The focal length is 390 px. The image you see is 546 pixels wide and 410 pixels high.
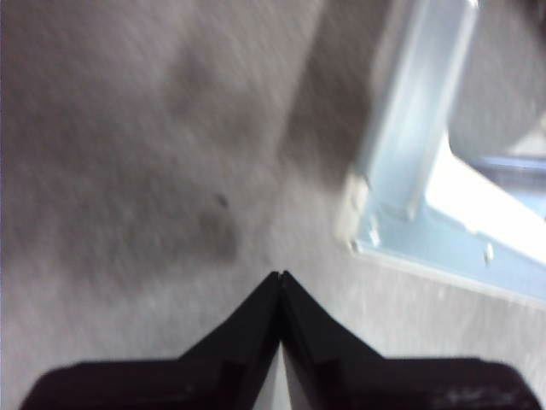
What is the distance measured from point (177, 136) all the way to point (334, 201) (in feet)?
0.24

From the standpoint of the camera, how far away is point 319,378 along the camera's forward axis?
6.7cm

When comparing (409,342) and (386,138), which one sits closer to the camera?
(386,138)

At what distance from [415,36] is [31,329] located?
0.15 metres

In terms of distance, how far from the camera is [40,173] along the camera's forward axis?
10.0cm

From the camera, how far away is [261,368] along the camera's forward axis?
0.292 ft

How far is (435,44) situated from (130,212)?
0.12 meters

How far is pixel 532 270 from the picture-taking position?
0.18 meters

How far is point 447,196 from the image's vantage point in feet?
0.45

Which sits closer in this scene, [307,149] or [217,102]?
[217,102]

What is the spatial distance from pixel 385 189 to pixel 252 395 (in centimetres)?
7.5

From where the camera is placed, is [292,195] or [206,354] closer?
[206,354]

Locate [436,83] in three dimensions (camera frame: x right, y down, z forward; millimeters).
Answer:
(56, -44, 140)

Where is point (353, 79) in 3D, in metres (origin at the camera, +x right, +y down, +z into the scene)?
(0.030, -0.051, 0.156)

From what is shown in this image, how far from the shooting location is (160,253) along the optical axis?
0.404 ft

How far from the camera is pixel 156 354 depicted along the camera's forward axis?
0.13m

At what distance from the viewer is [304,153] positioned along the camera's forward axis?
0.489 ft

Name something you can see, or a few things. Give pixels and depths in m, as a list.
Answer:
- open door (409, 154): 0.129 m
